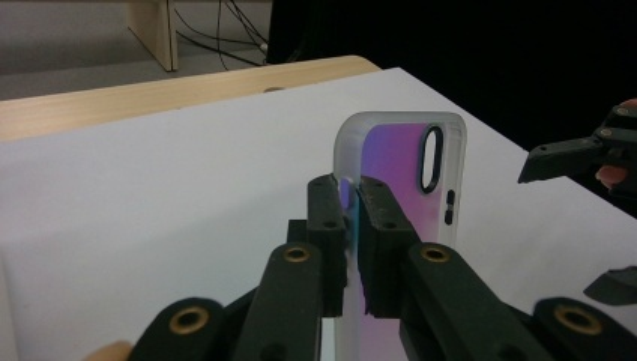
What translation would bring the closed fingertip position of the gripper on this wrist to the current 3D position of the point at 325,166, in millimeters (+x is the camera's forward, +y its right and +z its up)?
(242, -1, 23)

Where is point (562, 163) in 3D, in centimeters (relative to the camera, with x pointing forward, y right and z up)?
(18.7, 14.2, 1.0)

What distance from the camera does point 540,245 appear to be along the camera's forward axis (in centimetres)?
34.6

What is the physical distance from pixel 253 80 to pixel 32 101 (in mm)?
259

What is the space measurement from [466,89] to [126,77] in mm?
1439

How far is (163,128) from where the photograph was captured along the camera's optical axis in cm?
33.4

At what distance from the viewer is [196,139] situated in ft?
1.10

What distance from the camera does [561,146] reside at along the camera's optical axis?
18.6cm

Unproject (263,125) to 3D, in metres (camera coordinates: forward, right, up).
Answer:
(0.377, -0.063, 0.063)

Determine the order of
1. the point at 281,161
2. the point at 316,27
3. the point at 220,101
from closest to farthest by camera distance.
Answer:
the point at 281,161, the point at 220,101, the point at 316,27

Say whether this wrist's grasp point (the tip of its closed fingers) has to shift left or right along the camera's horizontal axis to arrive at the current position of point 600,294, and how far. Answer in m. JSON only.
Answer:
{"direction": "right", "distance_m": 0.116}

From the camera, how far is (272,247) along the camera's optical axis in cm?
26.7

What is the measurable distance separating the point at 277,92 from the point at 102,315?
0.32 metres

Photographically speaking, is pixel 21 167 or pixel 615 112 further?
pixel 21 167

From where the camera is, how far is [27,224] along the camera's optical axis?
0.23m

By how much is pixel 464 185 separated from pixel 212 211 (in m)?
0.29

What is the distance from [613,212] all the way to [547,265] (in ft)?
0.59

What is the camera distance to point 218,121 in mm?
363

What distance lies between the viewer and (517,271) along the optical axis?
0.31m

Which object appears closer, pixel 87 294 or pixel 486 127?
pixel 87 294

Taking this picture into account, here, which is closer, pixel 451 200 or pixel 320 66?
pixel 451 200

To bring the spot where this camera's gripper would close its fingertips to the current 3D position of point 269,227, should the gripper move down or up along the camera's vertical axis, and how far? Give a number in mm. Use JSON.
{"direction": "down", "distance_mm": 33}

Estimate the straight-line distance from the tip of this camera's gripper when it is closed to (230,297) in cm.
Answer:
15.5

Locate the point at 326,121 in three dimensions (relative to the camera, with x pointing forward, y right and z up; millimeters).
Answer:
(415, 11, 75)

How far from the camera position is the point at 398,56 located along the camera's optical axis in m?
1.19

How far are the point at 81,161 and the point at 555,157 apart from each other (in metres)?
0.35

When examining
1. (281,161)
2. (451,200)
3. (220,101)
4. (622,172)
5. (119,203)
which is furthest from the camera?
(220,101)
